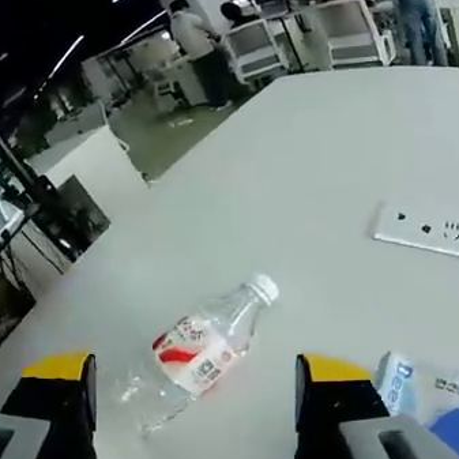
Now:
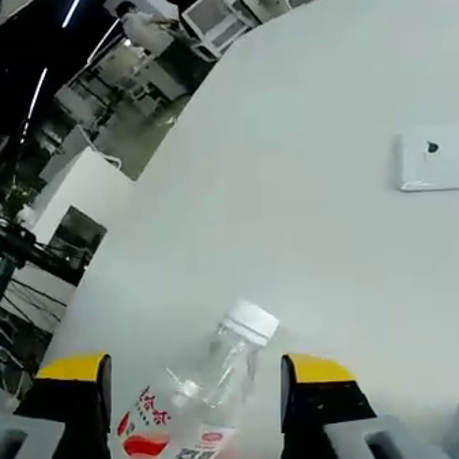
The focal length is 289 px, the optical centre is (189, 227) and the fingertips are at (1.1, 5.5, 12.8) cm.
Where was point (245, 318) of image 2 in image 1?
[260, 282]
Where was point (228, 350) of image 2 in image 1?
[247, 300]
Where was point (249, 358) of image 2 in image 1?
[257, 311]
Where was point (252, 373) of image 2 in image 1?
[252, 324]
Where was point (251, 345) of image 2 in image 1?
[261, 301]
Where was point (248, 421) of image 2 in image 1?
[250, 355]
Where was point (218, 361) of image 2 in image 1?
[240, 306]
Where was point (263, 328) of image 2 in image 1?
[269, 292]
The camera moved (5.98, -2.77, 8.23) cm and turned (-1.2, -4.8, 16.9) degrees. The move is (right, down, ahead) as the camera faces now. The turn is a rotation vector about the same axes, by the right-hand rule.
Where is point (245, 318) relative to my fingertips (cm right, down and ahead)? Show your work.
In image 1: (260, 282)
Lens distortion: small
Without the rotation = (260, 282) rotated by (1.2, 4.8, -16.9) degrees = (298, 250)
Shift in y = 250 - 318 = -68 px
Pixels from centre = 250 - 227 = 23 px
Depth = (focal length * move down - pixels from centre * move ahead) / shift = (289 * (-2.77) - 23 * 8.23) / (-68) = (-800.53 - 189.29) / (-68) = -989.82 / (-68) = 14.6 cm
Right of the camera ≈ 3.0 cm
Down from the camera ≈ 4.8 cm
From the fingertips = (right, down, depth) - fingertips = (3.0, 4.8, 14.6) - (1.1, 5.5, 12.8) = (1.9, -0.7, 1.8) cm
Would the fingertips close on that exact spot? no
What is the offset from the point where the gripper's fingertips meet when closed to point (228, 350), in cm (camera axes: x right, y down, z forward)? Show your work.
In image 1: (247, 300)
Lens distortion: significant, but it mostly cancels in the depth
Without the rotation = (247, 300) rotated by (1.2, 4.8, -16.9) degrees = (290, 271)
Shift in y = 271 - 350 = -79 px
Pixels from centre = 271 - 227 = 44 px
Depth = (focal length * move down - pixels from centre * move ahead) / shift = (289 * (-2.77) - 44 * 8.23) / (-79) = (-800.53 - 362.12) / (-79) = -1162.65 / (-79) = 14.7 cm
Right of the camera ≈ 2.1 cm
Down from the camera ≈ 6.8 cm
From the fingertips = (right, down, depth) - fingertips = (2.1, 6.8, 14.7) - (1.1, 5.5, 12.8) = (1.0, 1.3, 1.9) cm
Would the fingertips close on that exact spot? no
